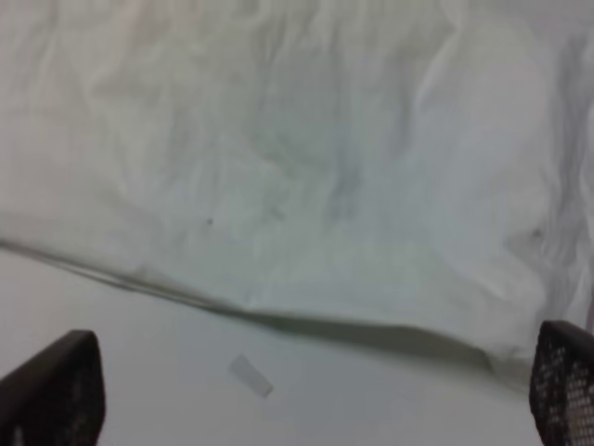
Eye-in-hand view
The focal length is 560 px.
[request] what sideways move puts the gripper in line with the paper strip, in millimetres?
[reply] left by 32
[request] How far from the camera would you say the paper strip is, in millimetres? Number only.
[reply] 359
